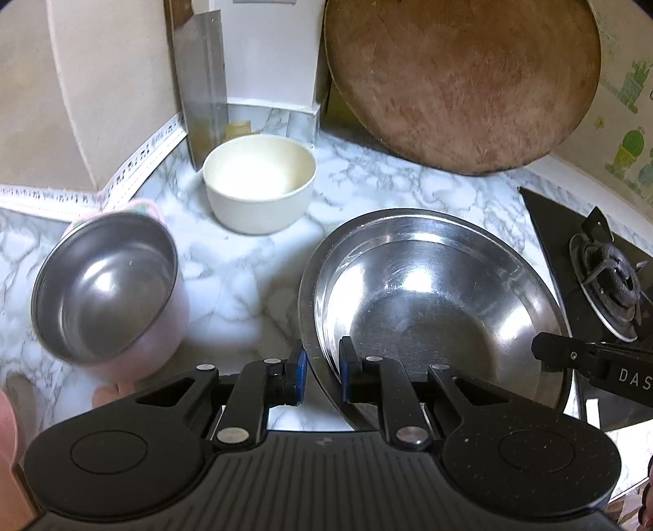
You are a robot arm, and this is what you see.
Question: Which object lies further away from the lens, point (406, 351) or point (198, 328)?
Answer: I think point (198, 328).

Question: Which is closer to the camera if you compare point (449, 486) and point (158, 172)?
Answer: Point (449, 486), by the look of it.

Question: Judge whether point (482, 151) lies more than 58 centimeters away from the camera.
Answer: No.

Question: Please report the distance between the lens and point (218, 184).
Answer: Estimated at 30.1 centimeters.

